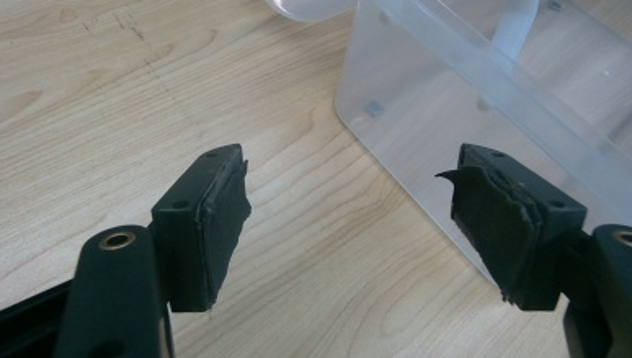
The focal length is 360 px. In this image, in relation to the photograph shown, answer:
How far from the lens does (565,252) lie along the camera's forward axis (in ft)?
0.232

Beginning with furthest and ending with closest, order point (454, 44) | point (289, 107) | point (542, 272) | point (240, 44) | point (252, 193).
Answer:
point (240, 44) → point (289, 107) → point (252, 193) → point (454, 44) → point (542, 272)

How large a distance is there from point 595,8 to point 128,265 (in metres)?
0.476

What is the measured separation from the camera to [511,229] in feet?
0.254

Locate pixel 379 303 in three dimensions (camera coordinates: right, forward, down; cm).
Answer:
(3.2, 18.0, 6.3)

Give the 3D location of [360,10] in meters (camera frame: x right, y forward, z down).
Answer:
(0.022, 0.174, -0.084)

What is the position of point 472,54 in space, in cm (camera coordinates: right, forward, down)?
(5.8, 12.8, -4.6)

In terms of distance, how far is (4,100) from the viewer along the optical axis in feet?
0.675

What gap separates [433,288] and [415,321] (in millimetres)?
20

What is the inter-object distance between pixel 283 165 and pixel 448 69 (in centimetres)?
10.6

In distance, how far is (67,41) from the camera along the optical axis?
23.3 cm

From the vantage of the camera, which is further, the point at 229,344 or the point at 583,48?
the point at 583,48

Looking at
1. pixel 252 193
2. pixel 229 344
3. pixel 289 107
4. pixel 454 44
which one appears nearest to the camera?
pixel 454 44

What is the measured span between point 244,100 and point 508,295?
0.191 meters

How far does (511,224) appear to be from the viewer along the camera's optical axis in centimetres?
7.7

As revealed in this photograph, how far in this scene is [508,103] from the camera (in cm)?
12.7

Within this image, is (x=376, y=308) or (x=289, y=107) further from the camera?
(x=289, y=107)

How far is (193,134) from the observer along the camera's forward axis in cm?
21.2

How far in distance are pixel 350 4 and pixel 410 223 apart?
16.7cm

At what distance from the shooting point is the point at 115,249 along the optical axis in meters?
0.069

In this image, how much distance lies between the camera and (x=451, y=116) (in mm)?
157

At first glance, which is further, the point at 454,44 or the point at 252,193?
the point at 252,193

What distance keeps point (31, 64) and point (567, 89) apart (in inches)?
15.21
